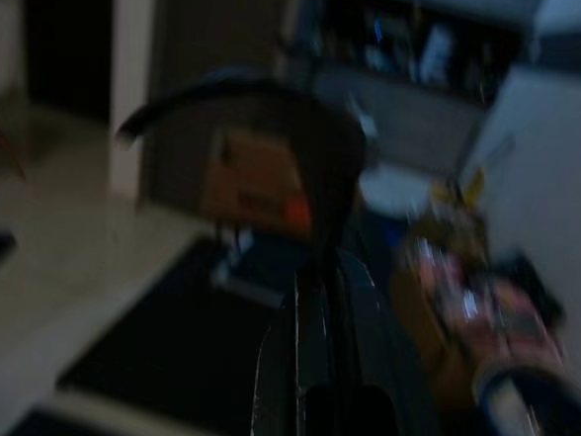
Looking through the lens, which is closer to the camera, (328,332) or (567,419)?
(328,332)

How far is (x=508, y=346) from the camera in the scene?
1.000 m

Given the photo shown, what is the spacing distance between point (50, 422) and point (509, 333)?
3.569 ft

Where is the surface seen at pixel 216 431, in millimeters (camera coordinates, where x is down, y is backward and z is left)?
(495, -941, 171)

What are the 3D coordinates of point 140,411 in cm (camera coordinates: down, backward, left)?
(44.8, -93.9, 34.6)

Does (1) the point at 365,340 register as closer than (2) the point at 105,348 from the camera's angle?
Yes

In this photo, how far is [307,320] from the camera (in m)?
0.076

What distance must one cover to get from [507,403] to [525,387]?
0.061 m

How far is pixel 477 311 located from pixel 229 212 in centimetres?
71.2

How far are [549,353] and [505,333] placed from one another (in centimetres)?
10.4

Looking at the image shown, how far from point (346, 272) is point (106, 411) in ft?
3.396

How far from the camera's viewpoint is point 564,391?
944 mm

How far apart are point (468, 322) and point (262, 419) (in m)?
1.102

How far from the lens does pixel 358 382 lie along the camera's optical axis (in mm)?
66

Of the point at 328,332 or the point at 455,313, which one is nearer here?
the point at 328,332

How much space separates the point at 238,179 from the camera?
1.027m

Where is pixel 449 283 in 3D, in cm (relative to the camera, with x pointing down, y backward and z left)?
(19.5, -120.0, -47.4)

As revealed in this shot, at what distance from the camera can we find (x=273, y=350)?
76 millimetres

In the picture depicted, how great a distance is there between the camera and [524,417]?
3.094 ft

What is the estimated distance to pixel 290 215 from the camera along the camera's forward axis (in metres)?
1.076

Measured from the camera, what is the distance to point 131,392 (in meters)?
0.978
